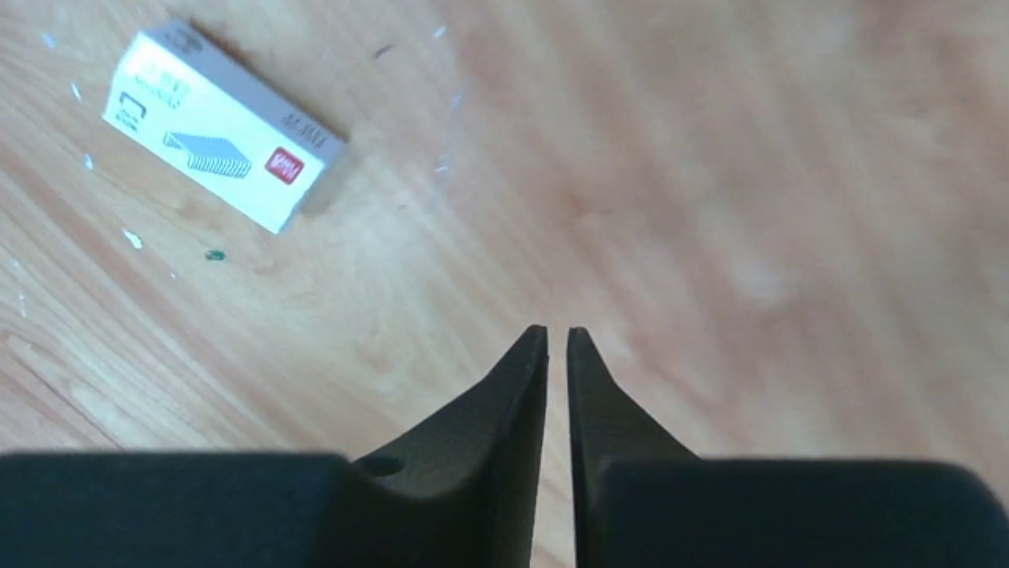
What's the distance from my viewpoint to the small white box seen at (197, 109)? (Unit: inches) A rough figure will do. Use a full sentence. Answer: Looking through the camera, the small white box seen at (197, 109) is about 7 in away.
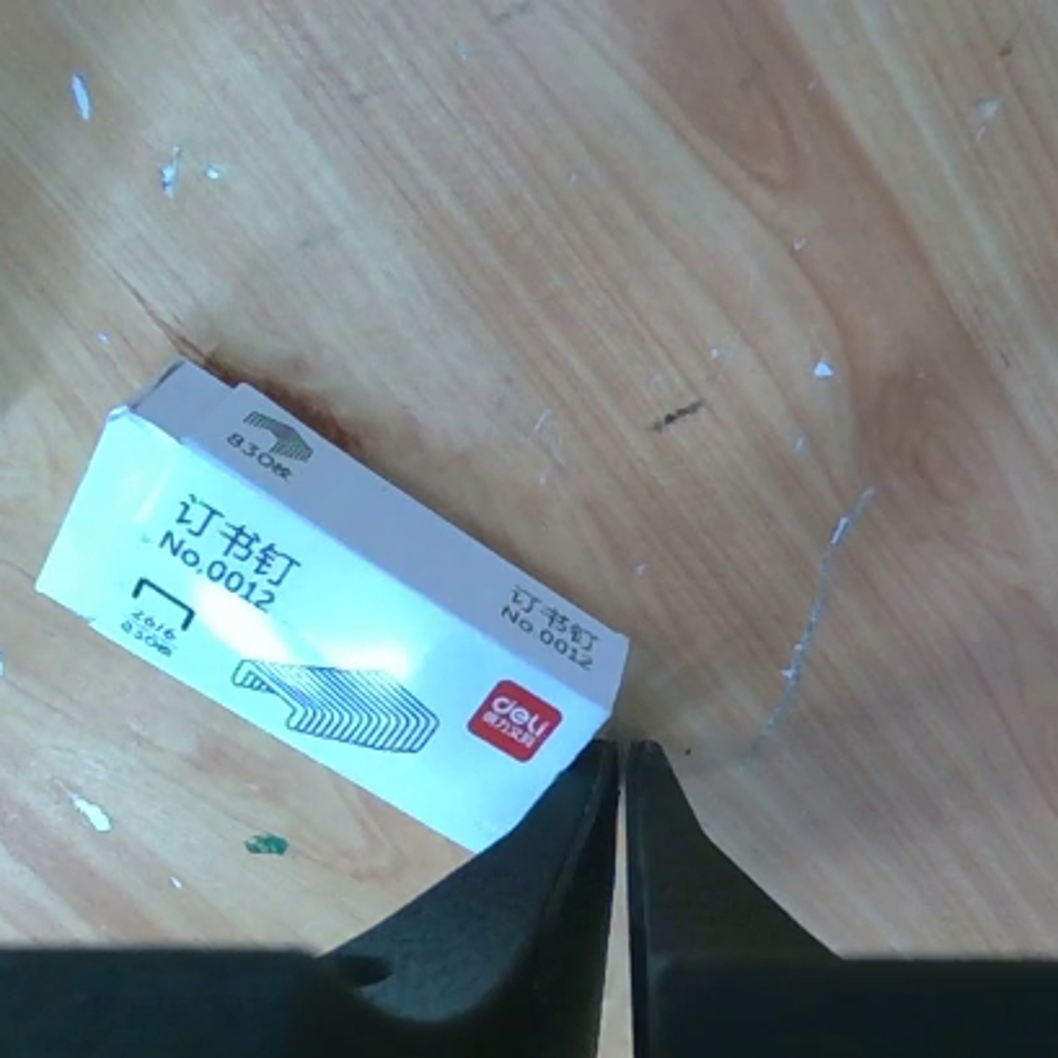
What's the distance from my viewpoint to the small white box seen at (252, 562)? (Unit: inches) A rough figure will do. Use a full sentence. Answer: Looking through the camera, the small white box seen at (252, 562) is about 5 in away.
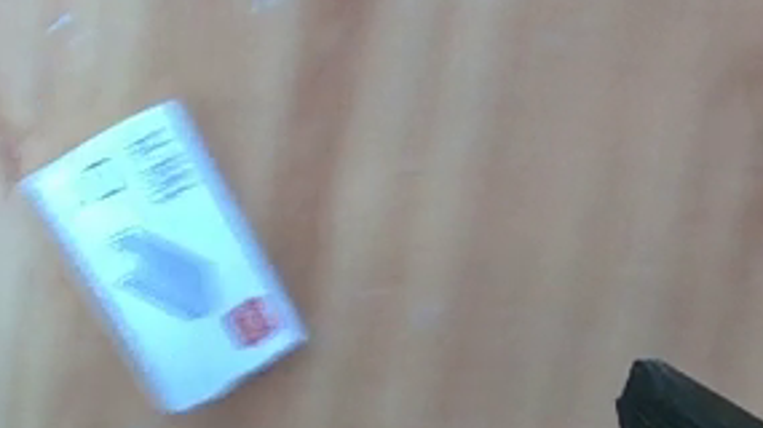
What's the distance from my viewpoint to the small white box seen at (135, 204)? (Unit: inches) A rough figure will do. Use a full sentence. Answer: Looking through the camera, the small white box seen at (135, 204) is about 9 in away.
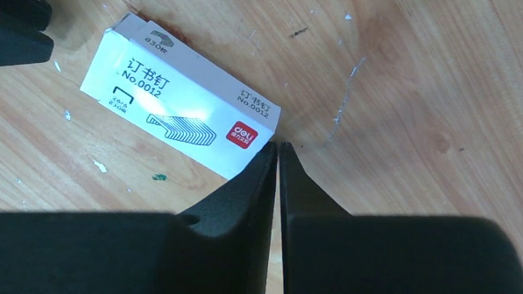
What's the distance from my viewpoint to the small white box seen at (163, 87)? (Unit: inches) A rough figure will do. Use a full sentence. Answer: Looking through the camera, the small white box seen at (163, 87) is about 5 in away.
